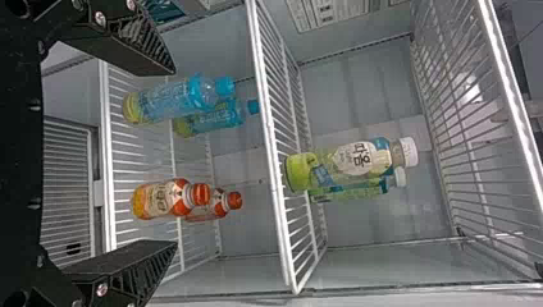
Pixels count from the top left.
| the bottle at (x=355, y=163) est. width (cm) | 5.3 |
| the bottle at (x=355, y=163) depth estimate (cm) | 37.2 |
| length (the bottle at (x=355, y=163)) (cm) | 17.6 |
